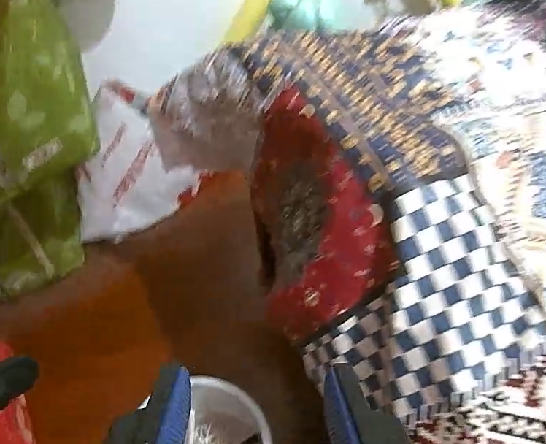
The depth of point (14,49) is 457 mm.
Looking through the camera, point (30,131) is about 537 mm away.
The distance between the camera and point (336,235) comes out to 344 mm.
